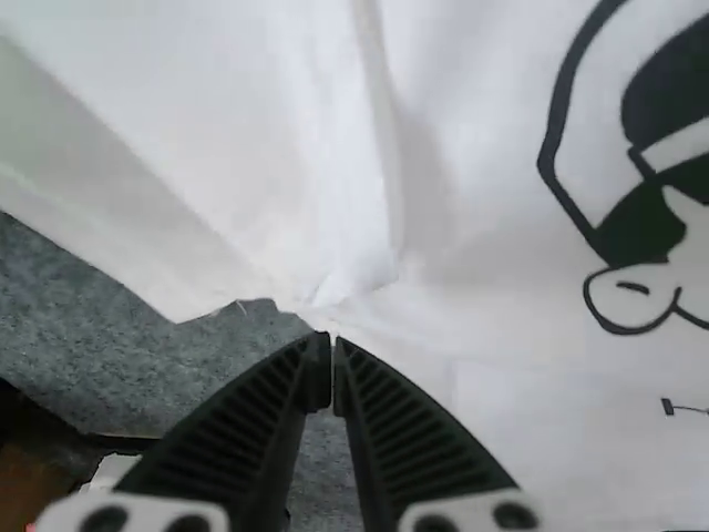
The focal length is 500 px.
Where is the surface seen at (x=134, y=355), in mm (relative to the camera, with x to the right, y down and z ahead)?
(-95, 37, 207)

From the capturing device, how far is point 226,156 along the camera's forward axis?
0.465ft

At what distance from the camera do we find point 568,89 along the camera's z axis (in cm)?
12.1

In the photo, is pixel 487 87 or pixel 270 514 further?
pixel 487 87

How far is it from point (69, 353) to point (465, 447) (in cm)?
18.5

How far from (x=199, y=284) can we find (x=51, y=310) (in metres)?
0.069

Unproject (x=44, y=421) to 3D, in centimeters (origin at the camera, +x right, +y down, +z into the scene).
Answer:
(-15.4, 7.5, 24.0)

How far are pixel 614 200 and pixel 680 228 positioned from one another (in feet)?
0.068

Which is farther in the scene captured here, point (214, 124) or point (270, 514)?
point (214, 124)

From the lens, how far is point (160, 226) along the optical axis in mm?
162

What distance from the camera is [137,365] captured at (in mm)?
211

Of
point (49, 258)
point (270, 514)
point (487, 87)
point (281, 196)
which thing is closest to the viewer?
point (270, 514)

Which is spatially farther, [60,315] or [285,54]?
[60,315]

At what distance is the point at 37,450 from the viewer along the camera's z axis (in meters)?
0.258

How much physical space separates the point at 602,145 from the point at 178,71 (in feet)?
0.364

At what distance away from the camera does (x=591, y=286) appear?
0.504 feet

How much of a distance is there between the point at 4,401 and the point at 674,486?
298 millimetres

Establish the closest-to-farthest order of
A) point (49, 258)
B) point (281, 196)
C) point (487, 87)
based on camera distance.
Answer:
point (487, 87), point (281, 196), point (49, 258)

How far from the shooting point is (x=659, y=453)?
0.669 feet

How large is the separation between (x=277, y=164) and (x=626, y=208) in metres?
0.097

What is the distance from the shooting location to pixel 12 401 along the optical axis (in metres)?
0.228

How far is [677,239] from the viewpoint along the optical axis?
140mm

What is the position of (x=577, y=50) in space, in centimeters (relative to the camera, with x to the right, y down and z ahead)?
(4.9, -5.0, 11.5)
